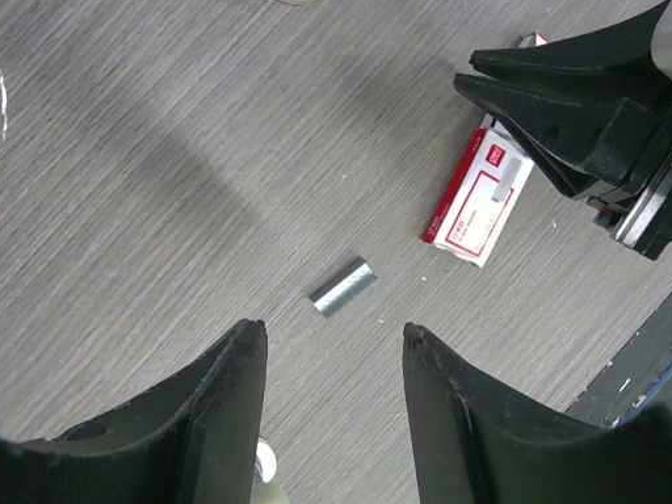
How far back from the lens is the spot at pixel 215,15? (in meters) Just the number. 0.221
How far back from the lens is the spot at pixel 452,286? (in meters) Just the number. 0.303
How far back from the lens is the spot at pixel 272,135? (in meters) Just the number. 0.242
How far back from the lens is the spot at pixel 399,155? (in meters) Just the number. 0.269
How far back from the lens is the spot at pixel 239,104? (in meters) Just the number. 0.234
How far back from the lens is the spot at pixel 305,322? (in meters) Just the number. 0.274
